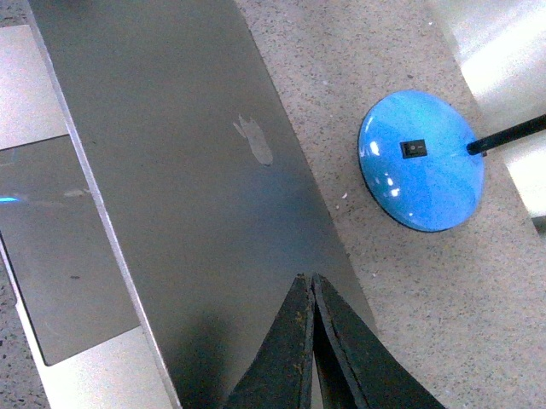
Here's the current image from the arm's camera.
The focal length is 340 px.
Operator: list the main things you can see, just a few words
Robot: shiny blue round thing, grey panel, speckled surface, black gripper
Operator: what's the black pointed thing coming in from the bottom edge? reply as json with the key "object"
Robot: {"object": "gripper"}
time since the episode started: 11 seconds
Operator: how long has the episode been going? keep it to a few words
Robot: 11 seconds
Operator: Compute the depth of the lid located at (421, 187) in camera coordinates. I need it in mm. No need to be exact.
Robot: approx. 300 millimetres
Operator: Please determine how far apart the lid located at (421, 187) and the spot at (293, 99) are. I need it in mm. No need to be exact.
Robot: approx. 139 millimetres
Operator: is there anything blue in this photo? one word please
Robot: yes
